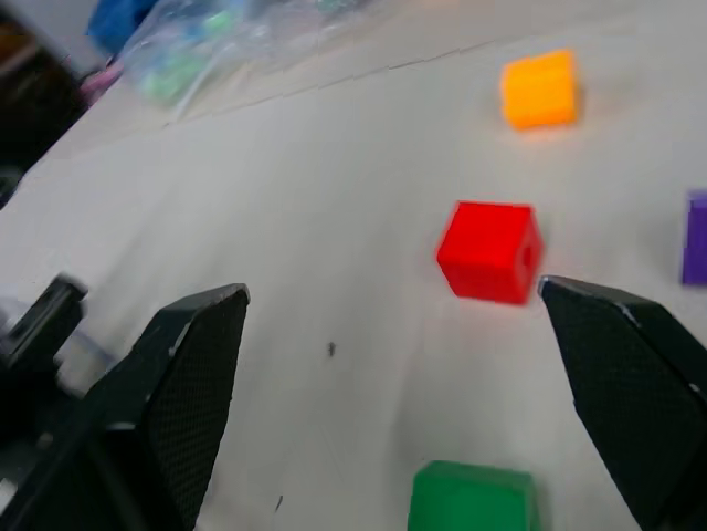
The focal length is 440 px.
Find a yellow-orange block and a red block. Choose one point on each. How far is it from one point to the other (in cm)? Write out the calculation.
Yellow-orange block: pixel (538, 85), depth ≈ 20.4 cm
Red block: pixel (489, 251), depth ≈ 15.4 cm
Offset across the image ≈ 8.9 cm
Depth offset = 20.4 − 15.4 = 5.0 cm
Distance = √(offset across the image² + depth offset²) = √(8.9² + 5.0²) = 10.2 cm
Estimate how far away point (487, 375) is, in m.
0.156
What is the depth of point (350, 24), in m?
0.409
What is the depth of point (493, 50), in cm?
28.8
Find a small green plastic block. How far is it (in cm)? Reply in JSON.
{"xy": [457, 497], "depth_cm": 11.7}
